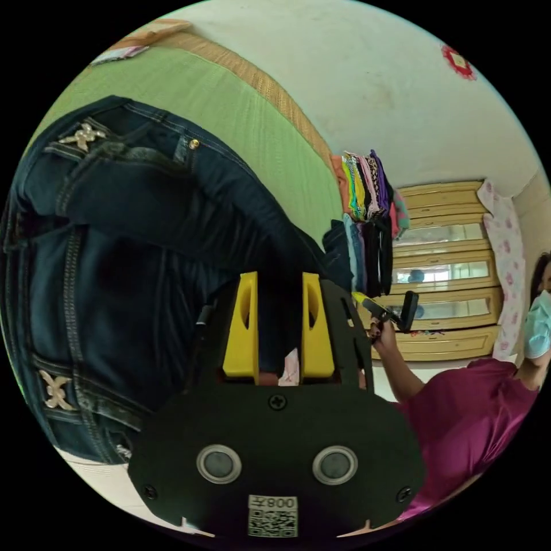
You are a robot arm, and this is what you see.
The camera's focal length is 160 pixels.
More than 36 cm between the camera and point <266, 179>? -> Yes.
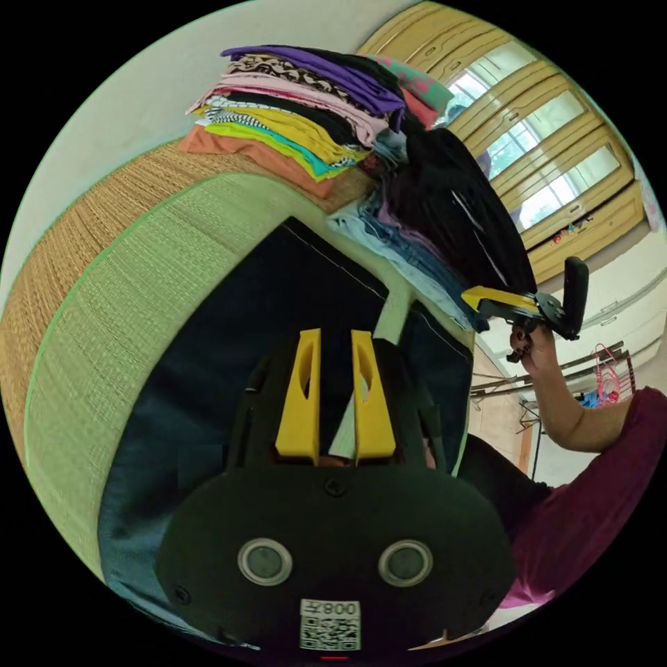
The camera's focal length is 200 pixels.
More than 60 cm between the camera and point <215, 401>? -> No.
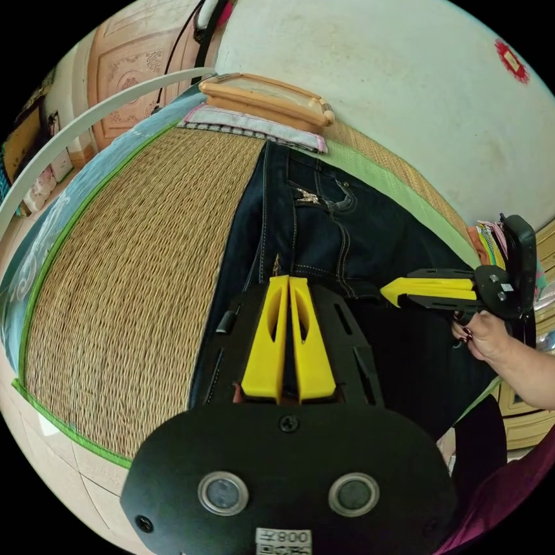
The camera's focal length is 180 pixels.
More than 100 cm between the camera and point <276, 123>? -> No.
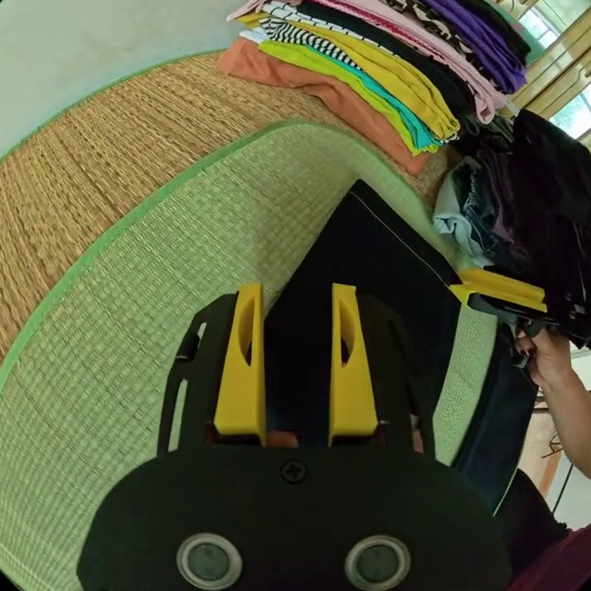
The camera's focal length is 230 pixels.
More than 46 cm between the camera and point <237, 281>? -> No.
